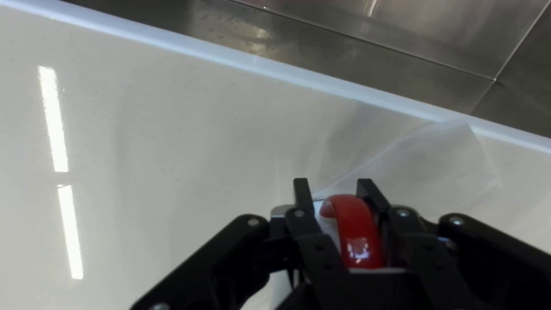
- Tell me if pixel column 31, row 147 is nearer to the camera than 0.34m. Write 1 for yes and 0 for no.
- 1
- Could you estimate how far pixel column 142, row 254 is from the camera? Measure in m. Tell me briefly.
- Approximately 0.240m.
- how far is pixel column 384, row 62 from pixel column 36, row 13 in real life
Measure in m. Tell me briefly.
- Around 0.290m, point to point.
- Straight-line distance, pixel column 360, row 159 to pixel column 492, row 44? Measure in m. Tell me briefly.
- Around 0.240m, point to point.
